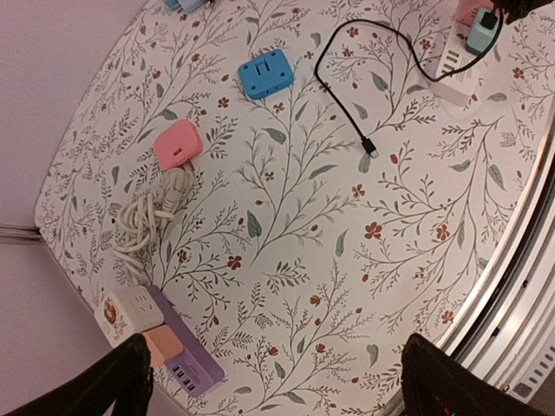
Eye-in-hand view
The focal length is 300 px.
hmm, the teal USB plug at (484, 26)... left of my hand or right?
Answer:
right
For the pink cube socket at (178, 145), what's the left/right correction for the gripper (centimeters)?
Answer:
left by 13
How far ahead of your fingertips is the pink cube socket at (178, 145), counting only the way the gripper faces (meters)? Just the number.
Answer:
0.31
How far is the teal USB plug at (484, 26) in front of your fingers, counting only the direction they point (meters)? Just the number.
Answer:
0.21
